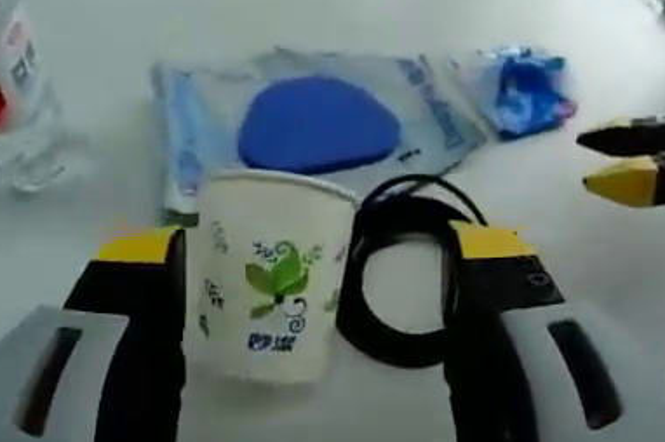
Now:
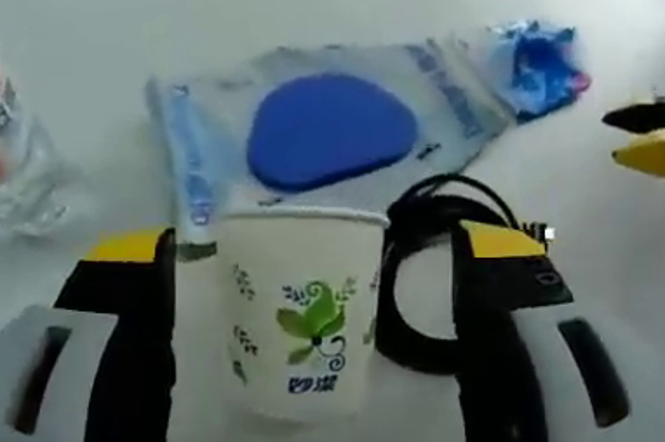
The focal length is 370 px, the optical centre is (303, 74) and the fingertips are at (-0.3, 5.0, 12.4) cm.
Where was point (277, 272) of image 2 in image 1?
[250, 229]
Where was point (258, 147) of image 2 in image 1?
[249, 135]
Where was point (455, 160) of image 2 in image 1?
[434, 167]
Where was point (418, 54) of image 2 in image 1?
[409, 68]
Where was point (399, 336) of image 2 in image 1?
[365, 323]
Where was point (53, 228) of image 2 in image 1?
[49, 185]
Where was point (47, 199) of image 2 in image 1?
[48, 157]
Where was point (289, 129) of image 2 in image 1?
[280, 122]
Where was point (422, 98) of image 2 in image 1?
[407, 107]
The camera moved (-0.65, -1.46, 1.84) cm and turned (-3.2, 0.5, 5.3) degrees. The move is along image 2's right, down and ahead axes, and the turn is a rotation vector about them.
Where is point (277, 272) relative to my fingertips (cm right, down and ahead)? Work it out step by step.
Match in image 1: (250, 229)
Lens distortion: too large to triangulate
Depth by eye ≈ 10.8 cm
Right of the camera ≈ -0.8 cm
Down from the camera ≈ 6.4 cm
Offset = (right, down, depth) − fingertips = (-0.8, 6.4, 10.8) − (-0.3, 5.0, 12.4) = (-0.5, 1.4, -1.6) cm
Between the fingers? maybe
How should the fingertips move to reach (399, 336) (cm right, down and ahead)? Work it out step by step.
Match in image 1: (365, 323)
Lens distortion: too large to triangulate
Depth by eye ≈ 14.3 cm
Right of the camera ≈ 4.7 cm
Down from the camera ≈ 12.8 cm
Offset = (right, down, depth) − fingertips = (4.7, 12.8, 14.3) − (-0.3, 5.0, 12.4) = (5.0, 7.8, 1.9) cm
Between the fingers? no
